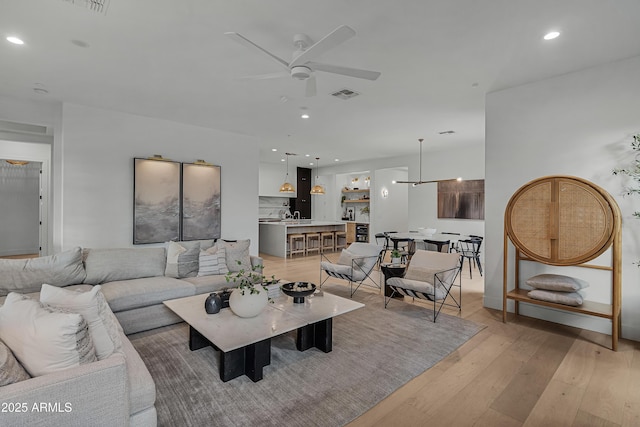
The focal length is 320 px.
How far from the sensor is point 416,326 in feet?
11.8

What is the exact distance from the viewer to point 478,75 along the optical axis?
12.0ft

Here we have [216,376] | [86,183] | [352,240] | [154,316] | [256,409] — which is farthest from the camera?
[352,240]

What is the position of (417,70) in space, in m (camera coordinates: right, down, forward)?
(1.09, -1.60, 3.54)

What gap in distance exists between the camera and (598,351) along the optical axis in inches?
119

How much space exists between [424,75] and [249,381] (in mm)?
3600

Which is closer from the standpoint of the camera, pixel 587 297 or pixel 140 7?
pixel 140 7

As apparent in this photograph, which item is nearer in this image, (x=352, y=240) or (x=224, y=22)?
(x=224, y=22)

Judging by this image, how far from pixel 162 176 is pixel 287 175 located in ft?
20.5

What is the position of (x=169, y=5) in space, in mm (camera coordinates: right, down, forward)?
(-1152, -1592, 2430)

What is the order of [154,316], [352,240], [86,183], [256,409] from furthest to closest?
[352,240], [86,183], [154,316], [256,409]

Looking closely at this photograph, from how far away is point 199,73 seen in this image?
3658 millimetres

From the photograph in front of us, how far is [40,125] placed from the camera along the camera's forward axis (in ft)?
17.5

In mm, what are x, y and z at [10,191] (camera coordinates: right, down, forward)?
(-7961, -566, 8164)

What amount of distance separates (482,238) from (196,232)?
5.70 meters

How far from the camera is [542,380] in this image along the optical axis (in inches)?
99.0

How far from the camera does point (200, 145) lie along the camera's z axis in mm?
6004

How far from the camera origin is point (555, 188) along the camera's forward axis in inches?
135

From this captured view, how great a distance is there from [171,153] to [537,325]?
19.7ft

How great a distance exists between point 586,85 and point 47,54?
5757mm

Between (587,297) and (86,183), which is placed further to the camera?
(86,183)

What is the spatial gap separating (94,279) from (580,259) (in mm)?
5188

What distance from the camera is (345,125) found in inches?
233
